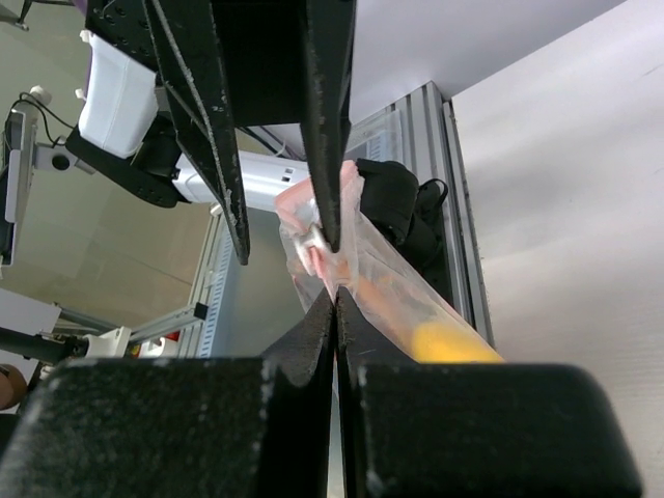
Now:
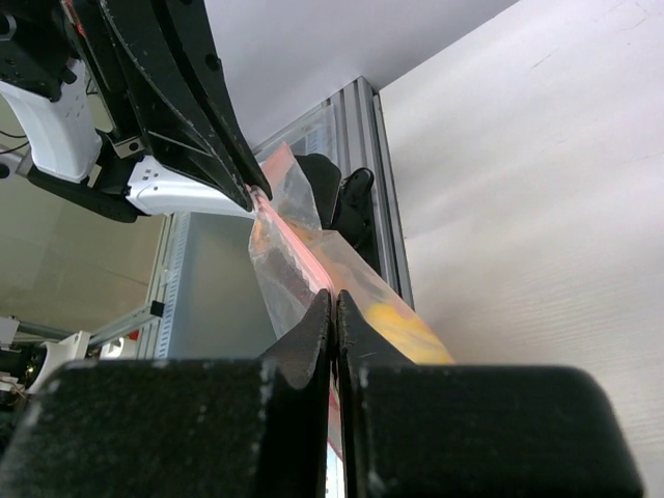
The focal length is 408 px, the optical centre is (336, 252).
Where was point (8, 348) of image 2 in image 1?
[50, 337]
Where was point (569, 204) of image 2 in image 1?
out of view
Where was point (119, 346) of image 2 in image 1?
[160, 345]
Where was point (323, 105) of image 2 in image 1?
[387, 110]
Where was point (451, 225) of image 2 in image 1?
[539, 249]
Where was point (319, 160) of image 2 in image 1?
[396, 167]
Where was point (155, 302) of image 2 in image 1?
[198, 304]
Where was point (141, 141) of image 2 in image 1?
moved
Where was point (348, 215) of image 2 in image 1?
[420, 229]
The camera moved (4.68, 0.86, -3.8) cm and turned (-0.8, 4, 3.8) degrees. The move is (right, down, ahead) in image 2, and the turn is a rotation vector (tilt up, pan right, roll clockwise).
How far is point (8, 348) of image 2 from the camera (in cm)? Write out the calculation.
Same point in image 1: (50, 337)
Lens distortion: small
Corrected for the turn = (50, 337) rotated by (0.8, -4, -3.8) degrees = (13, 356)
Disparity in y = 356 - 348 = 8 px, too small to triangulate
Depth ≈ 87.3 cm
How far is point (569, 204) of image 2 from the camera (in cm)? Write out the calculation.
Same point in image 1: out of view, so can't triangulate
Depth ≈ 39.9 cm
